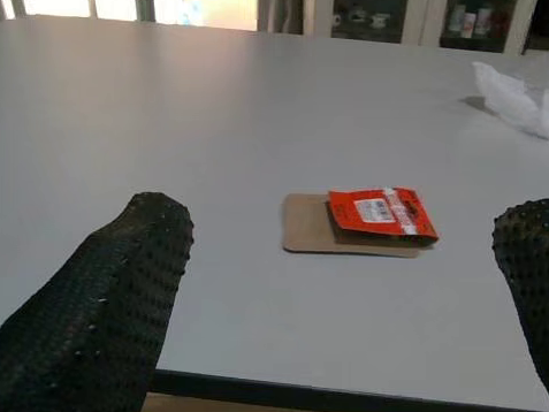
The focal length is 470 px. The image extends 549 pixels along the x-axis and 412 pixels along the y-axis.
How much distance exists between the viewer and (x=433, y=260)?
26.3cm

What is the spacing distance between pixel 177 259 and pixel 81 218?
0.210 m

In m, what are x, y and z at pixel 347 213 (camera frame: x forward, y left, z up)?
(0.285, -0.045, -0.004)

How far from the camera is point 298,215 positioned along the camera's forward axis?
0.973ft

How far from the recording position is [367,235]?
28.1cm

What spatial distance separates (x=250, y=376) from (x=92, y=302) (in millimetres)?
143

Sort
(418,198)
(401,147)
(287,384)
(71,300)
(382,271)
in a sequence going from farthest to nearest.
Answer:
(401,147) > (418,198) > (382,271) > (287,384) > (71,300)

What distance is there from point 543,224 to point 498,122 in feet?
1.454

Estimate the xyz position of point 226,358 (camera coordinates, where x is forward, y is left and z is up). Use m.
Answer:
(0.203, 0.020, -0.065)

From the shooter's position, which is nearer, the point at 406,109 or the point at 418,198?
the point at 418,198

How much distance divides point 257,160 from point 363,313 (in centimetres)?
17.3

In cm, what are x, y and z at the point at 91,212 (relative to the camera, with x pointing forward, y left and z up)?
(29.1, 11.1, -0.3)

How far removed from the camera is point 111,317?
68mm

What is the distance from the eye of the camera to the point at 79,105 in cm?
44.5

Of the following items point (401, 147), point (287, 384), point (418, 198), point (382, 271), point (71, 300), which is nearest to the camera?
point (71, 300)

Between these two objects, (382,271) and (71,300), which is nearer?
(71,300)

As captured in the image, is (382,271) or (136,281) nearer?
(136,281)

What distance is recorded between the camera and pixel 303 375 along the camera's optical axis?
0.197 meters

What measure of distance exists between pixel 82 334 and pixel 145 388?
0.024 m

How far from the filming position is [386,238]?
0.915ft

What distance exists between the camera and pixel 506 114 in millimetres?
476

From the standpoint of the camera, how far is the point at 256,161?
1.193ft

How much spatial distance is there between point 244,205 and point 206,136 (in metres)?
0.115
